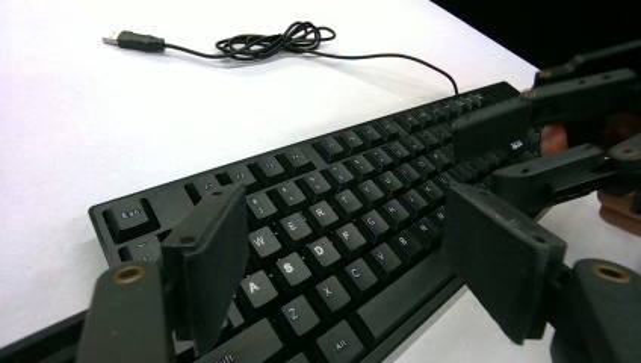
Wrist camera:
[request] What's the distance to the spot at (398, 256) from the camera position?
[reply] From the look of it, the spot at (398, 256) is 18.3 centimeters from the camera.
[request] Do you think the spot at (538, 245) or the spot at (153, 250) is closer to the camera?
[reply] Checking the spot at (538, 245) against the spot at (153, 250), the one with less depth is the spot at (538, 245).
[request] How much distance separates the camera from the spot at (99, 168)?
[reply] The spot at (99, 168) is at a depth of 17.9 centimeters.
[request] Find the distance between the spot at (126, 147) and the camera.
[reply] The spot at (126, 147) sits 19.4 centimeters from the camera.
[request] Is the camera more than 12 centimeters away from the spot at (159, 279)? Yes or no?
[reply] No.
